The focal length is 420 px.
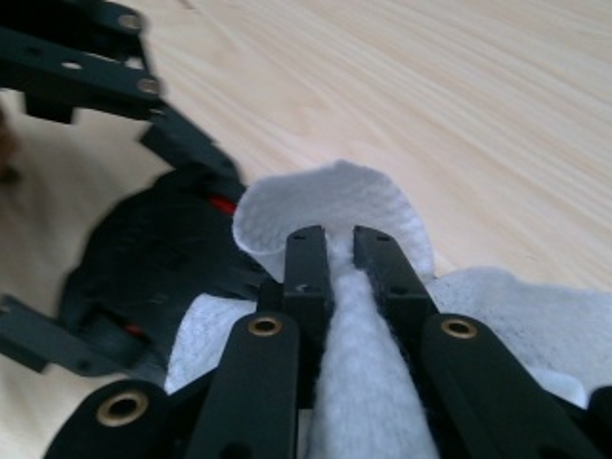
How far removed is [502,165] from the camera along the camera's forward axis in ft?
0.627

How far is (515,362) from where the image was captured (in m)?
0.061

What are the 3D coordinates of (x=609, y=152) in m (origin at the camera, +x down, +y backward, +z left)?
(-0.036, -0.195, -0.141)

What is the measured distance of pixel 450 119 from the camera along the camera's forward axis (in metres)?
0.210

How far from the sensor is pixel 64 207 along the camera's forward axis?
7.08 inches

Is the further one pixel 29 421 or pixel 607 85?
pixel 607 85

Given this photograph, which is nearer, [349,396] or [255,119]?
[349,396]

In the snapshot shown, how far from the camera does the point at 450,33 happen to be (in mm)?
256

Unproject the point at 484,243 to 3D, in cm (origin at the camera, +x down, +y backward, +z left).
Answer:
(0.6, -16.7, -7.1)

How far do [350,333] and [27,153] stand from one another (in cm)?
20.0

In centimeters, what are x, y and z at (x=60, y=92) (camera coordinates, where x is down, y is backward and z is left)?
(-4.2, -12.4, 7.5)

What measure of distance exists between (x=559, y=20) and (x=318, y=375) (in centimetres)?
29.2

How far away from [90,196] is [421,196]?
0.481 feet

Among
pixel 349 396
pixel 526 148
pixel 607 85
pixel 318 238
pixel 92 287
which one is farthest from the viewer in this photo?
pixel 607 85

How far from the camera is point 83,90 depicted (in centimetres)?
12.5

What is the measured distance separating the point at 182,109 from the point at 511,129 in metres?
0.167

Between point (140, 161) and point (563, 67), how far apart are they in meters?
0.232

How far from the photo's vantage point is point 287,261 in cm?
8.6

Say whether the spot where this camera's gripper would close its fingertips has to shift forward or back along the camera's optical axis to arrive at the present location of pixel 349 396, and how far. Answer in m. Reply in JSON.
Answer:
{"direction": "back", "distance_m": 0.050}

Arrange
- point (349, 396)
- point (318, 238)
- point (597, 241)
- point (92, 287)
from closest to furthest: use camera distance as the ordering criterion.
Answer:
point (349, 396)
point (318, 238)
point (92, 287)
point (597, 241)

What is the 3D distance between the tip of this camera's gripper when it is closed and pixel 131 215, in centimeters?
6.9

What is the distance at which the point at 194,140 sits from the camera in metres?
0.144

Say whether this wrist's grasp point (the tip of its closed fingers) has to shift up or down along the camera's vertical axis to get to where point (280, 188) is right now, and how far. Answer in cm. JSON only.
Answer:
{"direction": "up", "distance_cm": 1.9}

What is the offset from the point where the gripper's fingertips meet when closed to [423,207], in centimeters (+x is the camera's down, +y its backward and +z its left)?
(-1.8, -6.5, -4.4)

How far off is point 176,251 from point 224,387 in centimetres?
7.8

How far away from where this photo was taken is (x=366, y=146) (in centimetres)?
19.9

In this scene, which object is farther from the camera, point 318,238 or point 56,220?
point 56,220
